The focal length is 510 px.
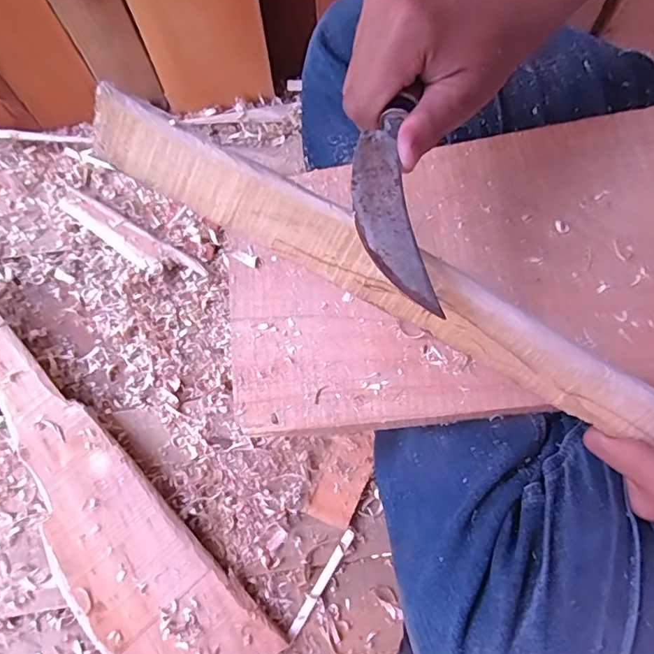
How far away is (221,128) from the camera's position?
61.1 cm

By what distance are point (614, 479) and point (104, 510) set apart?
41.9 centimetres

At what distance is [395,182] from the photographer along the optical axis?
23.5cm

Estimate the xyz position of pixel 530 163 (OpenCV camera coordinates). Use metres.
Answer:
(0.145, -0.115, 0.371)

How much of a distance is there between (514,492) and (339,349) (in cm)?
14.5

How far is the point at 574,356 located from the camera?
0.250 m

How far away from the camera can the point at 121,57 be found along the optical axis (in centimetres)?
54.4

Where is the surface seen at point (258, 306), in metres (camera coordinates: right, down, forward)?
(-0.049, -0.014, 0.379)

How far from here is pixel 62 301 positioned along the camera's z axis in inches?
22.29

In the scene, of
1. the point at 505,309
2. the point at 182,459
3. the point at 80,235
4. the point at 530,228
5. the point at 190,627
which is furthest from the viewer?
the point at 80,235

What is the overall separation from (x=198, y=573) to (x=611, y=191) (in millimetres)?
453

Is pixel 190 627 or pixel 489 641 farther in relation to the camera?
pixel 190 627

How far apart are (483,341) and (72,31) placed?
494 millimetres

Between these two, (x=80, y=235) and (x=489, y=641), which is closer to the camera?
(x=489, y=641)

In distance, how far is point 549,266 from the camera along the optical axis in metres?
0.340

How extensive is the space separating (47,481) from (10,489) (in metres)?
0.062

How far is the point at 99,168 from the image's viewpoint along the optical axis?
0.601m

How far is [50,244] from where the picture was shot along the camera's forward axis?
1.907 ft

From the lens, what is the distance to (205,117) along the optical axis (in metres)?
0.610

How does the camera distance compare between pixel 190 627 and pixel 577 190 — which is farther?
pixel 190 627

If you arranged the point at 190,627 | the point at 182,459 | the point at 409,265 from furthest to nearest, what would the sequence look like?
the point at 182,459
the point at 190,627
the point at 409,265

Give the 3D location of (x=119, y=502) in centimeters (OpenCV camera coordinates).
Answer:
(-19.0, 16.2, 46.7)

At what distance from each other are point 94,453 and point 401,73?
0.412 metres
